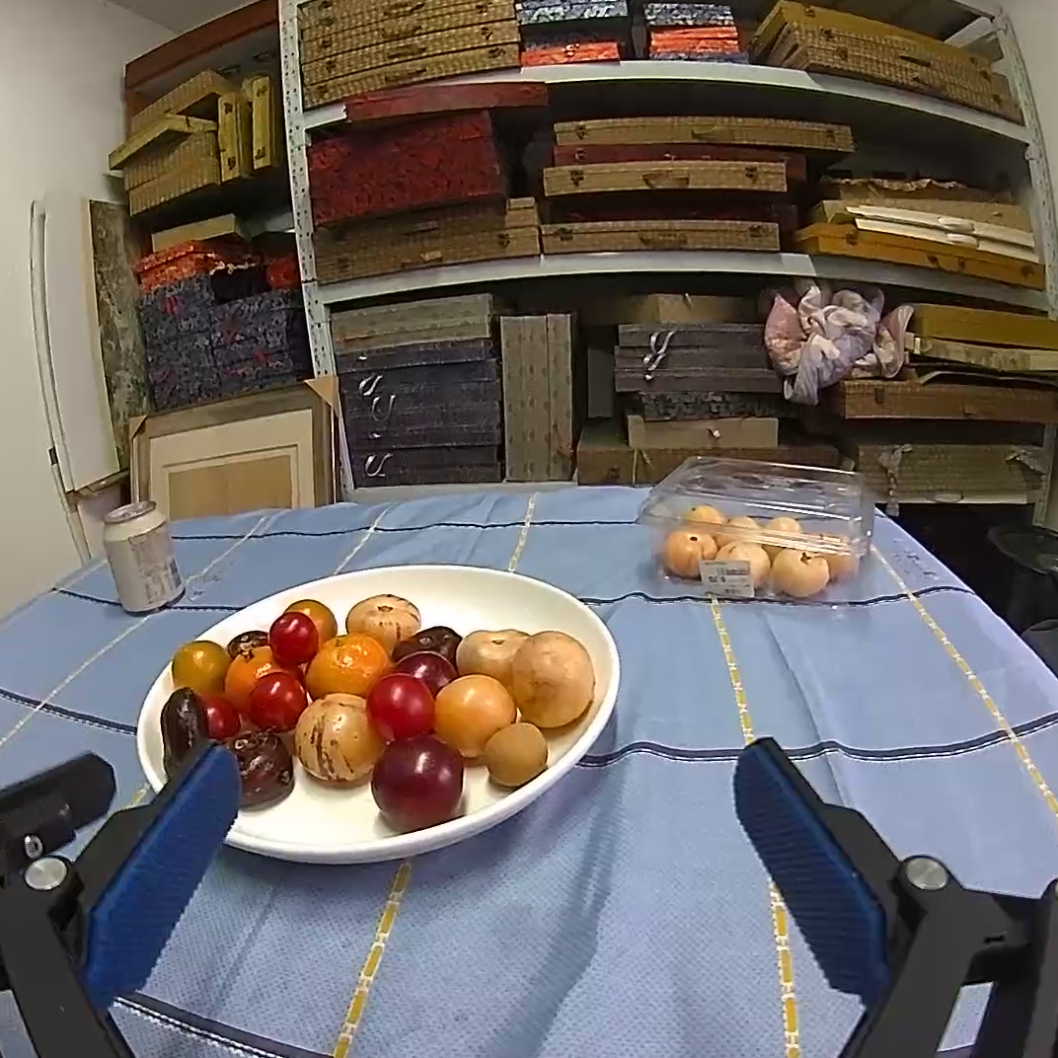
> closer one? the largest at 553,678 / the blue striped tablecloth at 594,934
The blue striped tablecloth.
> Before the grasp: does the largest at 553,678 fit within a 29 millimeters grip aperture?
No.
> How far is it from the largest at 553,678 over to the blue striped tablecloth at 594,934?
118 millimeters.
